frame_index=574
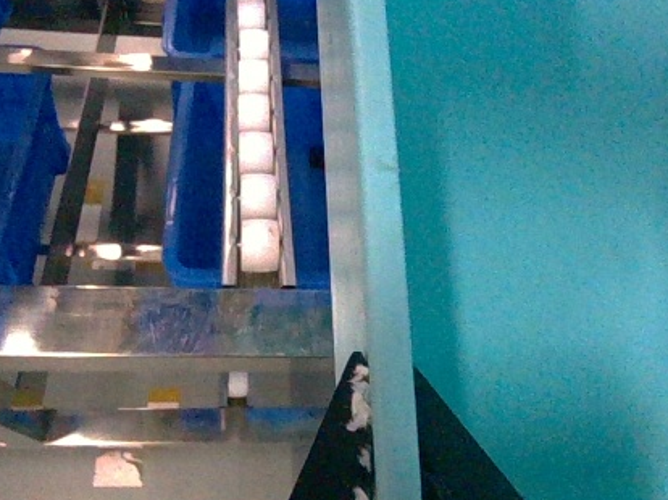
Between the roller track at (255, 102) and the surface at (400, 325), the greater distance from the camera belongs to the roller track at (255, 102).
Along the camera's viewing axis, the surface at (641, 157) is 18 centimetres out.
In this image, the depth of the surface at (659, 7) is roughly 18 centimetres.
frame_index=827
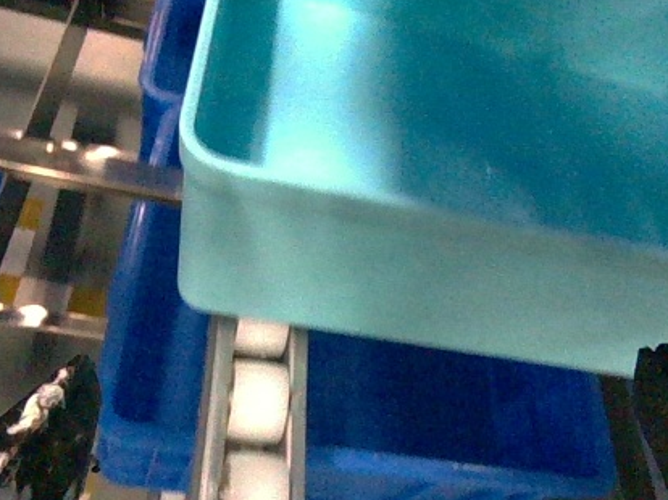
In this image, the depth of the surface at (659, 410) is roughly 10 centimetres.
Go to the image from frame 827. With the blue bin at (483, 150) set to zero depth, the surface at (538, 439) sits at 26 centimetres.
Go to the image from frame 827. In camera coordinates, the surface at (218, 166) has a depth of 17 centimetres.
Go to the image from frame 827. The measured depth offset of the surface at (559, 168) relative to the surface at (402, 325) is 11 centimetres.
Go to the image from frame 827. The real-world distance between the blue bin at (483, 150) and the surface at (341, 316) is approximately 16 centimetres.
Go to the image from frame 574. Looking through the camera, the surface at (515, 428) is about 16 centimetres away.
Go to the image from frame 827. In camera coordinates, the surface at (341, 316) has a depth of 26 centimetres.
